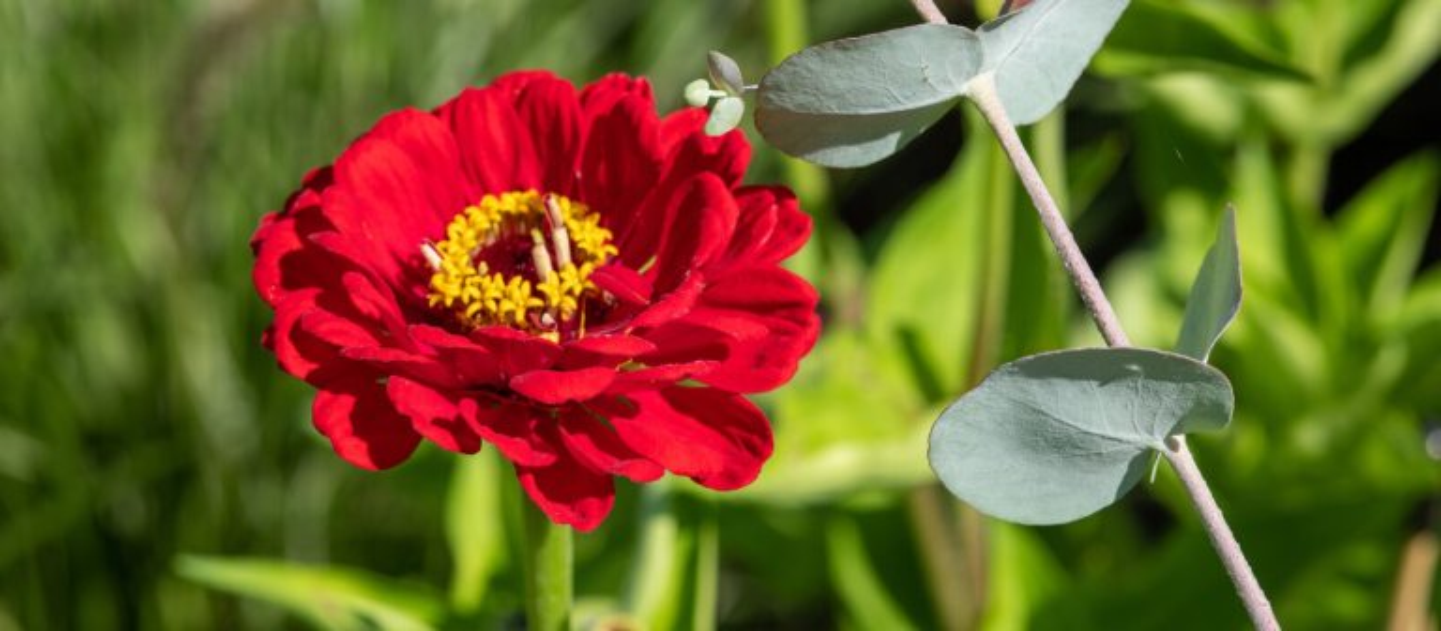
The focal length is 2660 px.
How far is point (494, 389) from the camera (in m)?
0.445
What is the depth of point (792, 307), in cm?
44.2
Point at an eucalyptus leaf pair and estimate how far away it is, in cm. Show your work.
Pixel: (1089, 412)
Endpoints: (957, 494), (1239, 307)
Span in pixels = √((1239 - 957)² + (494 - 307)²) = 338 px
Real span ≈ 5.0 cm
Depth = focal length · real span / span in pixels = 2660 · 5.0 / 338 = 39.3 cm
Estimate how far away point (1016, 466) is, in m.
0.399
